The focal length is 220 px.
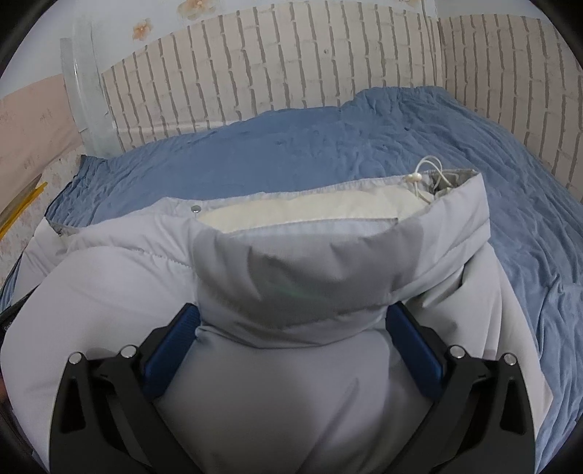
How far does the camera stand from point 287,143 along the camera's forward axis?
655mm

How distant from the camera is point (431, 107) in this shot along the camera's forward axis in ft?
2.395

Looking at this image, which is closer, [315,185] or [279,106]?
[315,185]

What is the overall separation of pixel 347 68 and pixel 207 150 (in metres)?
0.906

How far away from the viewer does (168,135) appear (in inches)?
43.15

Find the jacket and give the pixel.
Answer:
(128, 277)

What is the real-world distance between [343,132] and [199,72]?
903 mm

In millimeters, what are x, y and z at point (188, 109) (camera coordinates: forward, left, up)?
(1021, 577, 743)

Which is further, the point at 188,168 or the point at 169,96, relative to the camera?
the point at 169,96

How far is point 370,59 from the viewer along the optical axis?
0.906 metres

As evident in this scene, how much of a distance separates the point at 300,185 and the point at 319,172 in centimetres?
6.7

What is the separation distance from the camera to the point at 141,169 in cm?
75.3

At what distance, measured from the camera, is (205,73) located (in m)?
0.901

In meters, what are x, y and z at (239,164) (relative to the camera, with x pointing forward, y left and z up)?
(0.587, 0.141, 0.212)

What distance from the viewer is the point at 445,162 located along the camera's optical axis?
1.542ft

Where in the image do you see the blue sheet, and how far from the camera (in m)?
(292, 146), 0.630 m

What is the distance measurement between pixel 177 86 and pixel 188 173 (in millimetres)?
801

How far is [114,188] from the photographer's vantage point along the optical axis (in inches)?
26.60

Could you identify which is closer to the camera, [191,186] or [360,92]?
[191,186]
